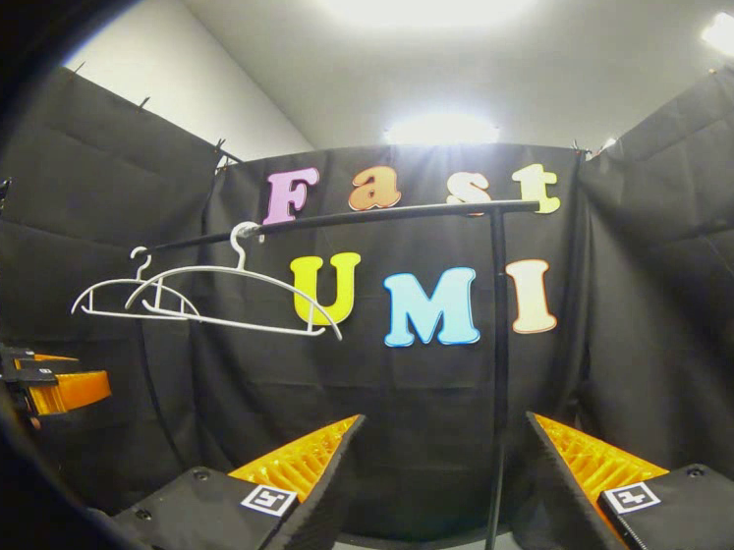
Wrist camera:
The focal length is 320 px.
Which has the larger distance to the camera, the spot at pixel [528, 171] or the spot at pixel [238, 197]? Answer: the spot at pixel [238, 197]
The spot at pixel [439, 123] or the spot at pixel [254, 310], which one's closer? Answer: the spot at pixel [254, 310]
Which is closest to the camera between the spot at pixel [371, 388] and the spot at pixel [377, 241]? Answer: the spot at pixel [371, 388]
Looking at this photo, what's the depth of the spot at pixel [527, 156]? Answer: 1.2 m
